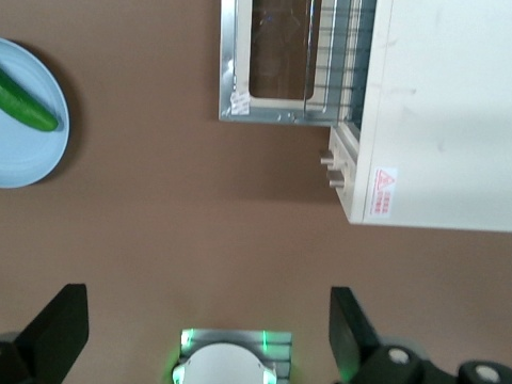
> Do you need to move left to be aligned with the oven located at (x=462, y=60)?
Nope.
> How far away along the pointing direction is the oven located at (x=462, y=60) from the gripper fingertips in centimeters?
~23 cm.
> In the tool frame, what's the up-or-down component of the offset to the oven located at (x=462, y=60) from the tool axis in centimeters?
Up 10 cm.
